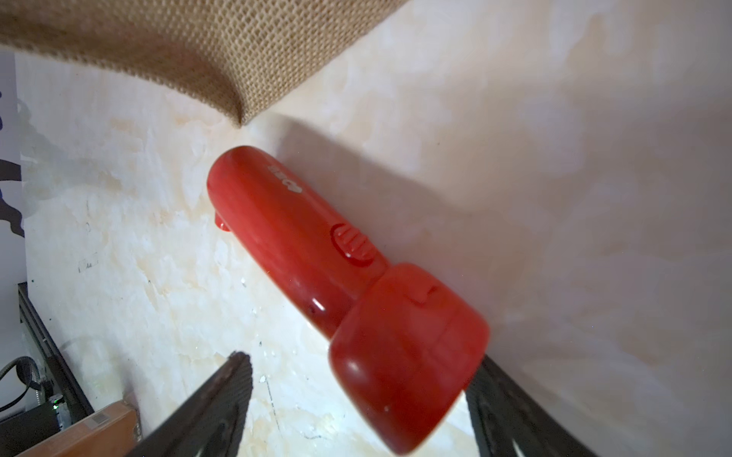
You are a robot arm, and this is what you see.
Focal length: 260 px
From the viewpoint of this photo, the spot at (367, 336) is 7 centimeters away.
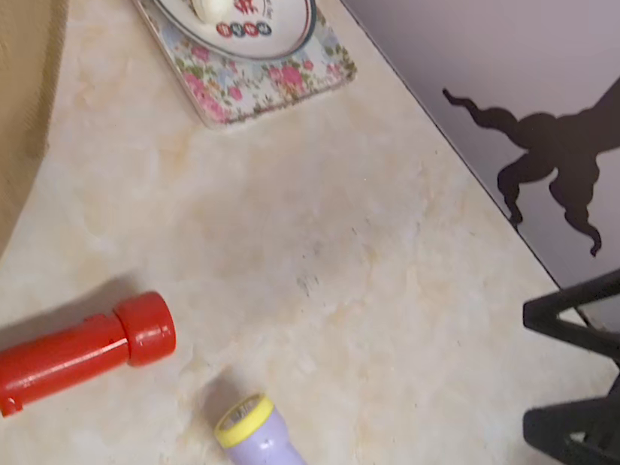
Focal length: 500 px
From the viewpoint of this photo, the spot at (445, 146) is 66 centimeters away.
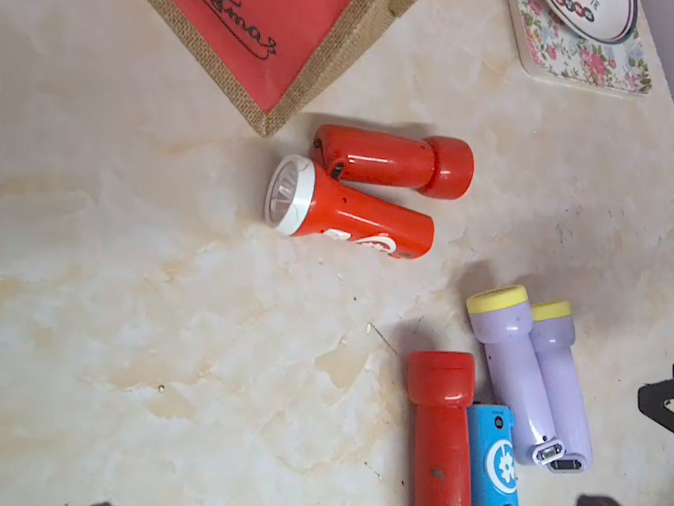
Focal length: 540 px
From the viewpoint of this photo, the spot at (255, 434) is 33 centimeters away.
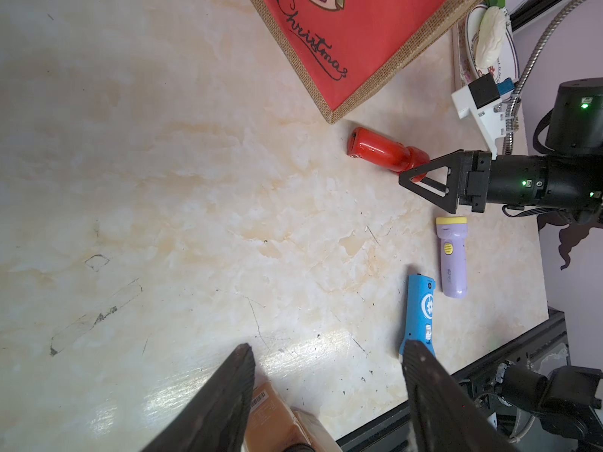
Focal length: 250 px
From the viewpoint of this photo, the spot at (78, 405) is 22 centimeters away.
